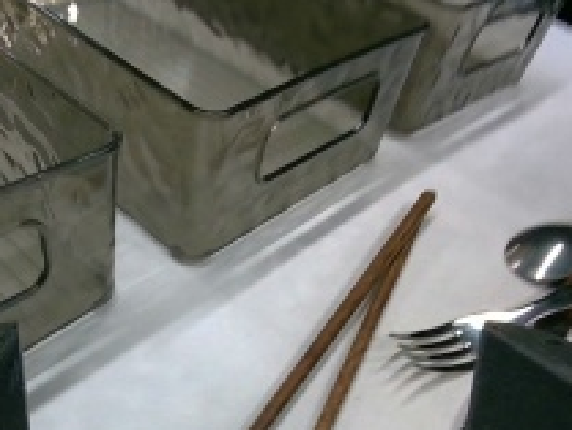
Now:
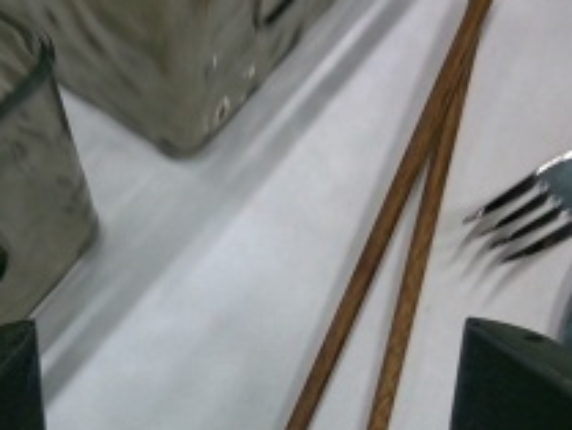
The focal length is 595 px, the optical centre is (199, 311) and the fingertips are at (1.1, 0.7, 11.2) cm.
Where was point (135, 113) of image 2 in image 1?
[160, 226]
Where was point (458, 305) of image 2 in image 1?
[382, 400]
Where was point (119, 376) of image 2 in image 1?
[102, 396]
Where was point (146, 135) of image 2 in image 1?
[164, 242]
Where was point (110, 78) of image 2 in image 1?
[150, 197]
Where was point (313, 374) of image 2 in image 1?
[258, 420]
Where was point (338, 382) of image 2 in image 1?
out of view
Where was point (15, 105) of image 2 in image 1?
[90, 160]
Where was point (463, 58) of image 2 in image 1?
[404, 236]
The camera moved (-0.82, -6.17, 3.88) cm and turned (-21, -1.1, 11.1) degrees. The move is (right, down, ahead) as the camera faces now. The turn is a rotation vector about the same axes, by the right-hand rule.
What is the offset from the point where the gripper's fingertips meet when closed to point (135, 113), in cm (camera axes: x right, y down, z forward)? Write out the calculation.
Same point in image 1: (160, 226)
Lens distortion: small
Without the rotation = (160, 226) rotated by (21, 1.1, -11.1) degrees = (126, -9)
Disparity in y = -9 - 113 = -122 px
Pixels from centre = -9 - 311 = -320 px
Depth = (focal length × move down - pixels from centre × move ahead) / disparity = (595 × (-6.17) - (-320) × 3.88) / (-122) = (-3671.15 - (-1241.6)) / (-122) = -2429.55 / (-122) = 19.9 cm
Right of the camera = (x - centre x) × depth / focal length = (135 - 199) × 19.9 / 595 = -2.1 cm
Down from the camera = (y - centre y) × depth / focal length = (113 - 311) × 19.9 / 595 = -6.6 cm
From the fingertips = (right, down, depth) - fingertips = (-2.1, -6.6, 19.9) - (1.1, 0.7, 11.2) = (-3.2, -7.3, 8.7) cm
Between the fingers? no
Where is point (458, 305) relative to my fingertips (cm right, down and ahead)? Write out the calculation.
Same point in image 1: (382, 400)
Lens distortion: small
Without the rotation = (382, 400) rotated by (21, 1.1, -11.1) degrees = (392, 141)
Disparity in y = 141 - 305 = -164 px
Pixels from centre = 141 - 311 = -170 px
Depth = (focal length × move down - pixels from centre × move ahead) / disparity = (595 × (-6.17) - (-170) × 3.88) / (-164) = (-3671.15 - (-659.6)) / (-164) = -3011.55 / (-164) = 18.4 cm
Right of the camera = (x - centre x) × depth / focal length = (458 - 199) × 18.4 / 595 = 8.0 cm
Down from the camera = (y - centre y) × depth / focal length = (305 - 311) × 18.4 / 595 = -0.2 cm
From the fingertips = (right, down, depth) - fingertips = (8.0, -0.2, 18.4) - (1.1, 0.7, 11.2) = (6.9, -0.9, 7.2) cm
Between the fingers? no
